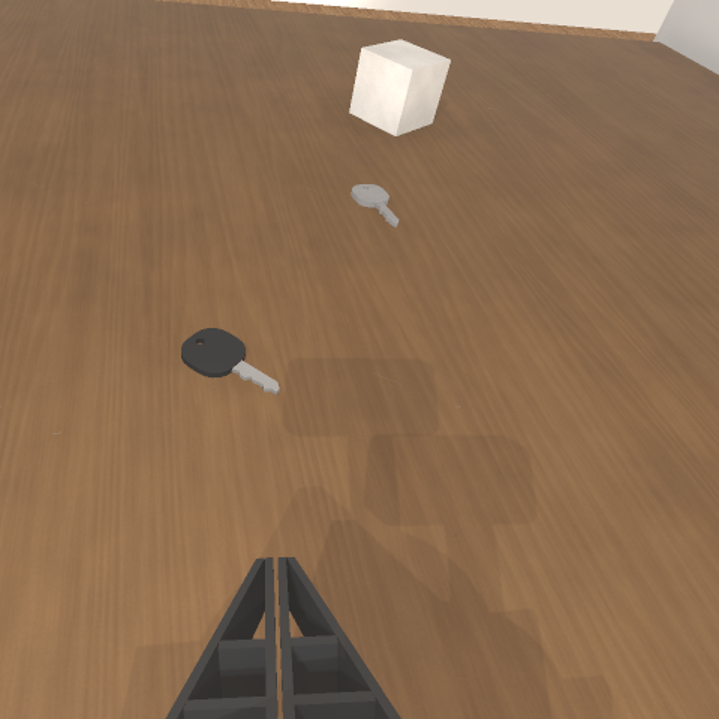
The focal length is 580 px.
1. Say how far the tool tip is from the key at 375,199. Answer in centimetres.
29.7 centimetres
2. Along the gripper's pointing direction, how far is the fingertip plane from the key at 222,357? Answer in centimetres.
14.8 centimetres
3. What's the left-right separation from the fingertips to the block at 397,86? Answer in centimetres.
right by 9.9 centimetres
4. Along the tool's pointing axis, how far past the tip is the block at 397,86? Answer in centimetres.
37.8 centimetres
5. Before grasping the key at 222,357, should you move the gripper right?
no
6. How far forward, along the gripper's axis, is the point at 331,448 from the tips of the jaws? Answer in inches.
4.3 inches
